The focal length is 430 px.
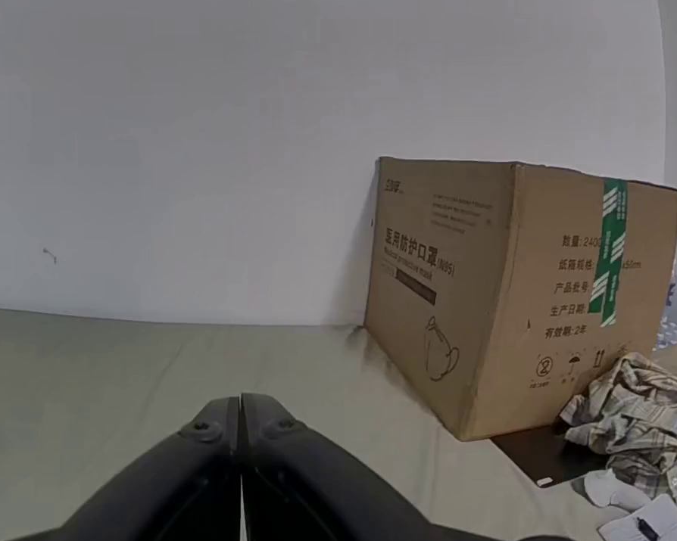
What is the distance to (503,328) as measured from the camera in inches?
28.06

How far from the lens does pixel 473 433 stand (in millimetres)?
763

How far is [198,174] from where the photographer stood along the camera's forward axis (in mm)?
1079

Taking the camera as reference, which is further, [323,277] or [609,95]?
[609,95]

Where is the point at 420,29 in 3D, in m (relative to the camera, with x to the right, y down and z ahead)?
(0.275, -0.702, 1.149)

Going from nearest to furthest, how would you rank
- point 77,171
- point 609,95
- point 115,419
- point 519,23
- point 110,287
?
point 115,419 < point 77,171 < point 110,287 < point 519,23 < point 609,95

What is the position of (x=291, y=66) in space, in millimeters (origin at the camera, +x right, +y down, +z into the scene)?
(-114, -553, 1075)

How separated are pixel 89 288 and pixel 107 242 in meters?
0.148

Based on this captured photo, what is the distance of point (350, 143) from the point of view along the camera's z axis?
3.865 ft

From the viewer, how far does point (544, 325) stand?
2.411 feet

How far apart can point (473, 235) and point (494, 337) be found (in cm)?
18.6

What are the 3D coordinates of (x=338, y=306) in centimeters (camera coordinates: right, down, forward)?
(0.1, 10.9, 129.2)

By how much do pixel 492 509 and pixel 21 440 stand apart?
73.0 centimetres

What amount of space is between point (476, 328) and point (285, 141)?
0.702m

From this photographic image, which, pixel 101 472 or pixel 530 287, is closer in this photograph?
pixel 101 472

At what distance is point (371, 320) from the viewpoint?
125.7 cm

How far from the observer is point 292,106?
1.105 m

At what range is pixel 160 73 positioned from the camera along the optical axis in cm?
98.0

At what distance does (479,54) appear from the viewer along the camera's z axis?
48.05 inches

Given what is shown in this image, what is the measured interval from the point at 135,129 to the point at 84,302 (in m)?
0.514

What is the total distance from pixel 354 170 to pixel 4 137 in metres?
1.005

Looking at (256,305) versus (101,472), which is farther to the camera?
(256,305)

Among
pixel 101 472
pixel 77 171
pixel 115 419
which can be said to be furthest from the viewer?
pixel 77 171
